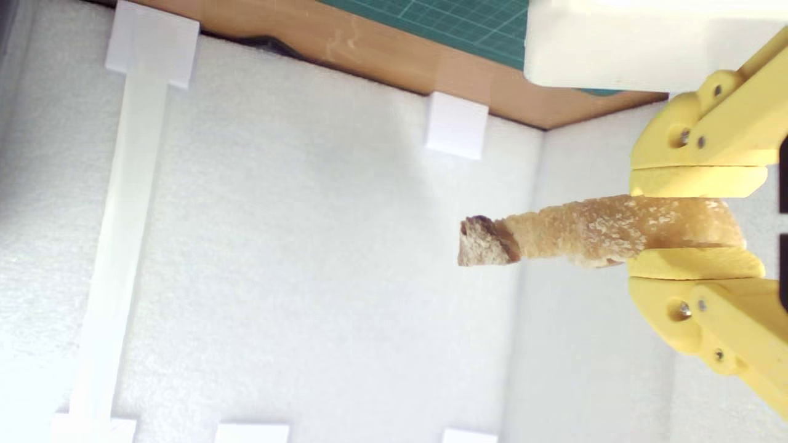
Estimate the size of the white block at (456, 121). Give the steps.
Actual span ≈ 6.6 cm
Opposite edges: (449, 153), (462, 98)
Span in the image = √((462 − 449)² + (153 − 98)²) = 57 px
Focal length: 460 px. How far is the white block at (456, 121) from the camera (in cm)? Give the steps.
Depth = focal length × actual span ÷ span in the image = 460 × 6.6 ÷ 57 = 53.3 cm
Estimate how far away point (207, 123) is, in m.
0.46
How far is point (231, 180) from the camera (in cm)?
47.2
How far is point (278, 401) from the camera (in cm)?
49.6
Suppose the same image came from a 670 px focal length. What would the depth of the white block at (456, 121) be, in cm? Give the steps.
Depth = focal length × actual span ÷ span in the image = 670 × 6.6 ÷ 57 = 77.6 cm
